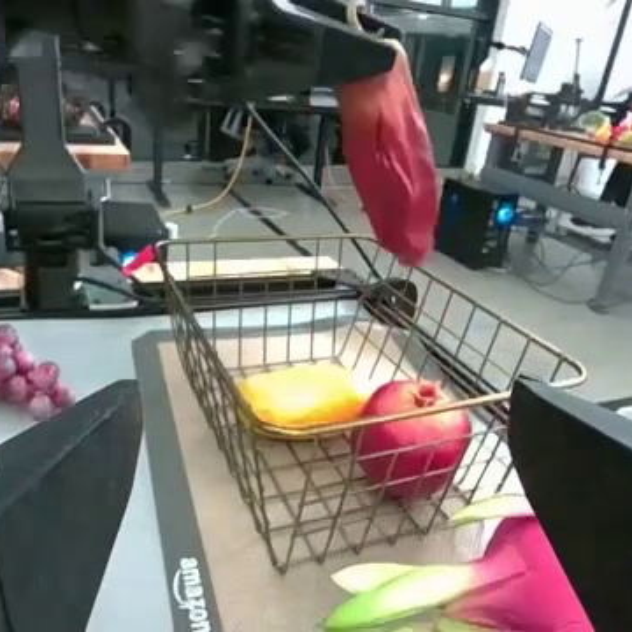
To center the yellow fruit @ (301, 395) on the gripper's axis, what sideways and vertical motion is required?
0.2 cm to the right / 14.5 cm down
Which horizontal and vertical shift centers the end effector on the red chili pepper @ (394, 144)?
4.2 cm to the right / 3.4 cm up
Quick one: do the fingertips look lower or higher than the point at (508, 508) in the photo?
higher
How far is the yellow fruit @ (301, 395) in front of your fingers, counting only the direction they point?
~26.5 cm
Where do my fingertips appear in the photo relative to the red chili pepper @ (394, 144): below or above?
below
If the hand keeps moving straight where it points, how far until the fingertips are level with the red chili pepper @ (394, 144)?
~18.8 cm
